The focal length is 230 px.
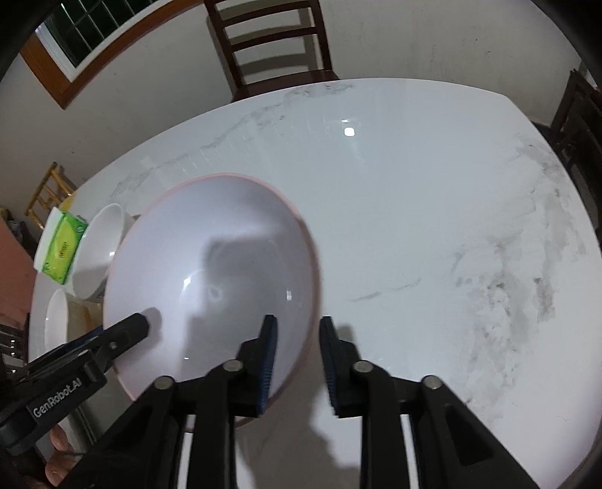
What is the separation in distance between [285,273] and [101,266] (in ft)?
0.843

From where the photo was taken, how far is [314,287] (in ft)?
0.336

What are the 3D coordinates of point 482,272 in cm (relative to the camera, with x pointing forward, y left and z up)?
(15.2, -16.0, -1.1)

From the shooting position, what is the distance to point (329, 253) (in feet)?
0.618

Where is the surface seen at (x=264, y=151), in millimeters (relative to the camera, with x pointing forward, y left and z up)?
(254, 39, 131)

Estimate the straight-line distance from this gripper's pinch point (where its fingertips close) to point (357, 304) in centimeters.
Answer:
5.9

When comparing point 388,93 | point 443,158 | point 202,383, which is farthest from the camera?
point 388,93

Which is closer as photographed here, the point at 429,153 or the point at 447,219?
the point at 447,219

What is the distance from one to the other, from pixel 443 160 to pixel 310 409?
0.272 meters

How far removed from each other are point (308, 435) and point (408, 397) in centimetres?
11.8

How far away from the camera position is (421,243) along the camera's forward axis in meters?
0.174

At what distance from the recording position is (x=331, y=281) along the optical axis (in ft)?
0.589

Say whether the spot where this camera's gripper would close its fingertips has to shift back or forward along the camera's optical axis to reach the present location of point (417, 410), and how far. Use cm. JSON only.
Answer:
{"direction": "back", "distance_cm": 7.1}

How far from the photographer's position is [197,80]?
2.156ft

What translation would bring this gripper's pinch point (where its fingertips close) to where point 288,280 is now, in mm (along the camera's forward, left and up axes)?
(31, 7, 22)

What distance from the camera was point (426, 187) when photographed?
192 mm

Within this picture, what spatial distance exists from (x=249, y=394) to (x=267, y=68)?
3.302 feet

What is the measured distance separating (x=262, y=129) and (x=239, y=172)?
0.255 ft

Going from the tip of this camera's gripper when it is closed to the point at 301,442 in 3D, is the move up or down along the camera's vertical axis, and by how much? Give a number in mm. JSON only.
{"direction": "down", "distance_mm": 102}

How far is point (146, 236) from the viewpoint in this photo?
5.73 inches

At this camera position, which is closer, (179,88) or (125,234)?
(125,234)

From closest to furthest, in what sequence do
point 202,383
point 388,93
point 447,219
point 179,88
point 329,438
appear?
1. point 202,383
2. point 329,438
3. point 447,219
4. point 388,93
5. point 179,88

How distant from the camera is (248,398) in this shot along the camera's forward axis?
6.4cm

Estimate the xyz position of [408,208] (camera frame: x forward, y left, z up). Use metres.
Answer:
(0.188, -0.101, 0.047)

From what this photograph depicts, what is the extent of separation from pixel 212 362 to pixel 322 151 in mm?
232

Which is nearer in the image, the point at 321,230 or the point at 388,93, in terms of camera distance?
the point at 321,230

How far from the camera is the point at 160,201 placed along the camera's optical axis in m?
0.140
